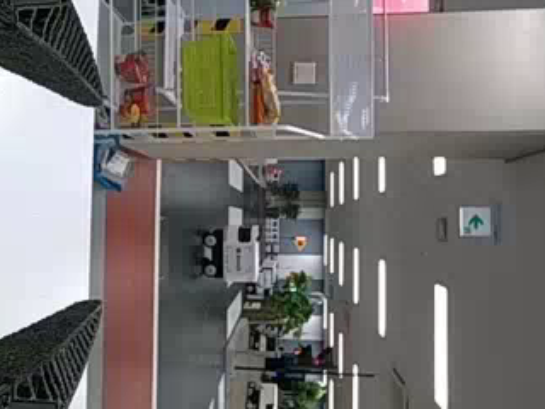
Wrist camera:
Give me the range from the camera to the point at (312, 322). 10.04 m
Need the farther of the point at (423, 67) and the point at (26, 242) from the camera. The point at (423, 67)
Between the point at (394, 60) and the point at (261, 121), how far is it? 1.04 m
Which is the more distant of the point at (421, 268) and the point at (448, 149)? The point at (421, 268)
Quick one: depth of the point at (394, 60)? 2.10 m
